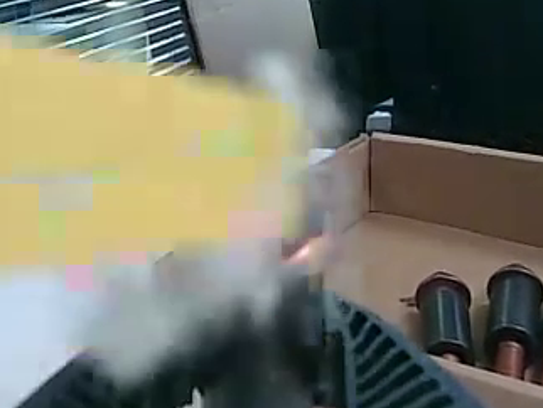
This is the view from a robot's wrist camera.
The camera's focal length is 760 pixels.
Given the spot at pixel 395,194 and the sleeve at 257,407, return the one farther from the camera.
spot at pixel 395,194
